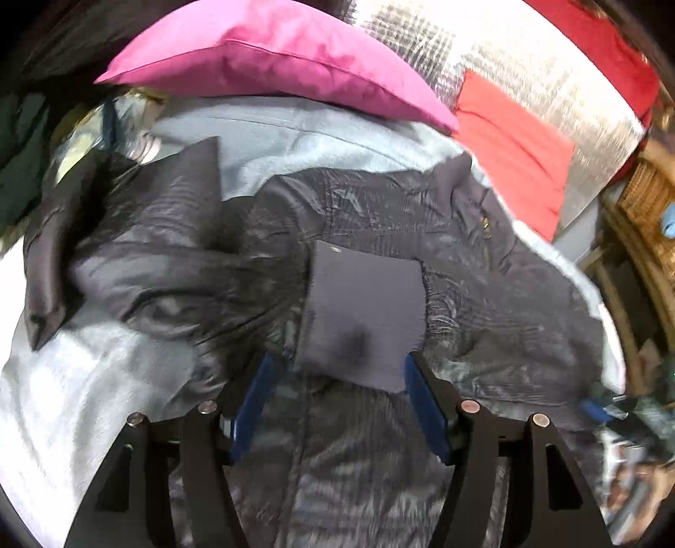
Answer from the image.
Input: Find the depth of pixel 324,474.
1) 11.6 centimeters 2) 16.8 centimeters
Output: 1
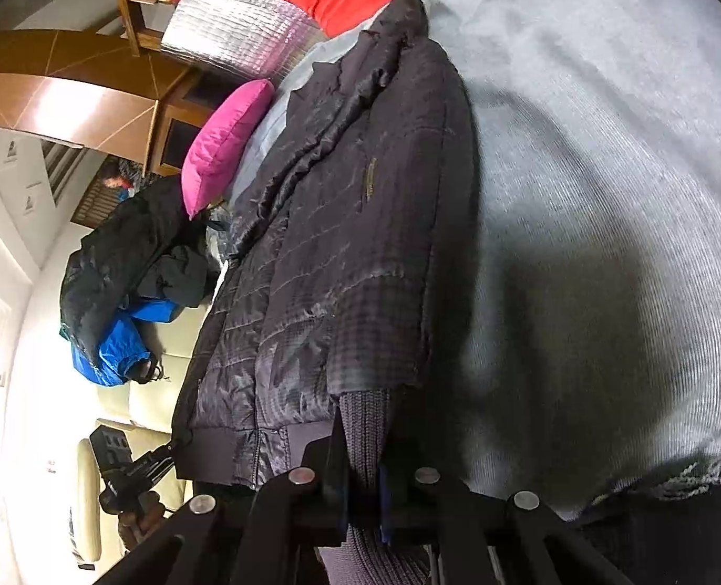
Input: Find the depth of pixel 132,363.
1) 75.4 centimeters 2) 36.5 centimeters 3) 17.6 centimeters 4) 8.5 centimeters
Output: 1
